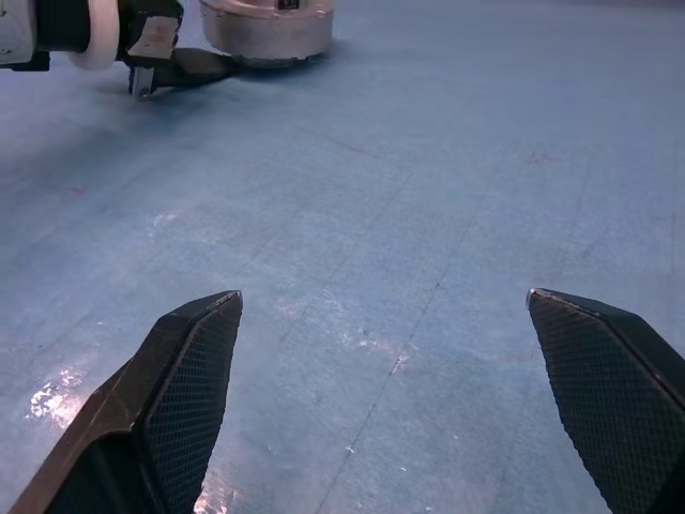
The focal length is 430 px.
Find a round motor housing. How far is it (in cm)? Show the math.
Pixel: (264, 32)
Opposite edges: (206, 33), (331, 33)
Size in pixels = 331 - 206 = 125 px
True size ≈ 9.3 cm
Depth = focal length × true size / size in pixels = 430 × 9.3 / 125 = 32.0 cm
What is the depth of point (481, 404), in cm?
12.8
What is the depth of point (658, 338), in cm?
7.1
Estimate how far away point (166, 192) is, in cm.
21.5
